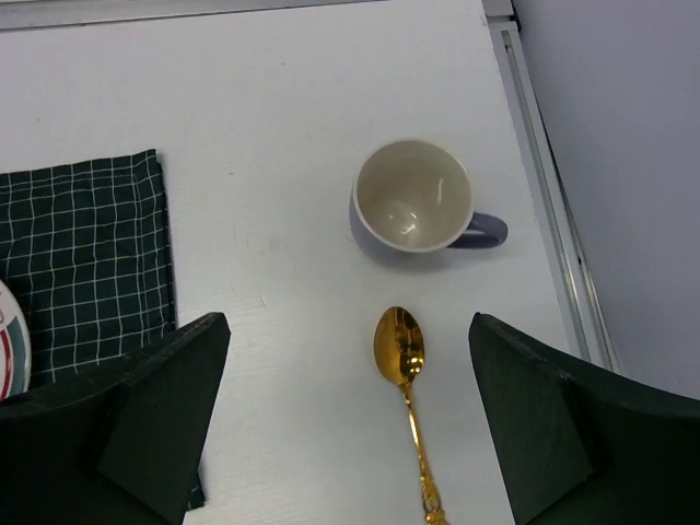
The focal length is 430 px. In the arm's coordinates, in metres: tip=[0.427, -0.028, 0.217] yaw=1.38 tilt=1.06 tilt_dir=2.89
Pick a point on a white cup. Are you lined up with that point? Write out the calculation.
White cup: pixel (413, 201)
Going straight down, the gripper lands at: (323, 338)
Offset right in the image ≈ 0.074 m
Offset up in the image ≈ 0.111 m
Image right, in the arm's axes = (cos(yaw), sin(yaw)) = (cos(1.38), sin(1.38)) = (0.190, 0.982)
Image up, in the arm's axes = (-sin(yaw), cos(yaw)) = (-0.982, 0.190)
Move = offset right · image right + offset up · image up = 0.074 · (0.190, 0.982) + 0.111 · (-0.982, 0.190) = (-0.095, 0.094) m
Goal = tip + move = (0.427, -0.028) + (-0.095, 0.094) = (0.332, 0.066) m
Length of the move = √((-0.095)² + 0.094²) = 0.134 m
Lined up (within 0.02 m)? 0.134 ≥ 0.02, so no
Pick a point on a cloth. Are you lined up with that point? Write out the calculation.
Cloth: pixel (85, 268)
Going straight down, the gripper lands at: (323, 338)
Offset right in the image ≈ -0.197 m
Offset up in the image ≈ 0.057 m
Image right, in the arm's axes = (cos(yaw), sin(yaw)) = (cos(1.38), sin(1.38)) = (0.190, 0.982)
Image up, in the arm's axes = (-sin(yaw), cos(yaw)) = (-0.982, 0.190)
Move = offset right · image right + offset up · image up = -0.197 · (0.190, 0.982) + 0.057 · (-0.982, 0.190) = (-0.093, -0.183) m
Goal = tip + move = (0.427, -0.028) + (-0.093, -0.183) = (0.334, -0.211) m
Length of the move = √((-0.093)² + (-0.183)²) = 0.205 m
Lined up (within 0.02 m)? 0.205 ≥ 0.02, so no
